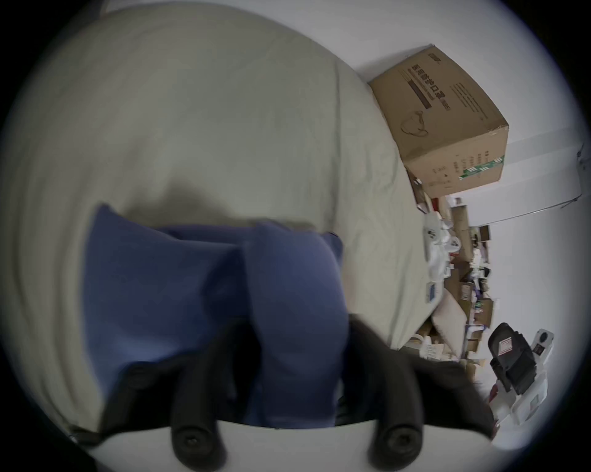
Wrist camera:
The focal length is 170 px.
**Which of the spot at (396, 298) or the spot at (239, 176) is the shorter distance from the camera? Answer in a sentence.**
Between the spot at (396, 298) and the spot at (239, 176), the lens is nearest to the spot at (239, 176).

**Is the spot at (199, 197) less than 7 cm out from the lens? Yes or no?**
no

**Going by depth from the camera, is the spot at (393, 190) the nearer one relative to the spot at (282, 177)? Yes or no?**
no

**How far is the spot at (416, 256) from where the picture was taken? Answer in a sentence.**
The spot at (416, 256) lies at roughly 45.0 cm from the camera.

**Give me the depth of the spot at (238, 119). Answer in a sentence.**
The photo places the spot at (238, 119) at a depth of 16.8 cm.

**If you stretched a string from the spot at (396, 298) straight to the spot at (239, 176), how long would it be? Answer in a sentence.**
The distance from the spot at (396, 298) to the spot at (239, 176) is 37.6 cm.

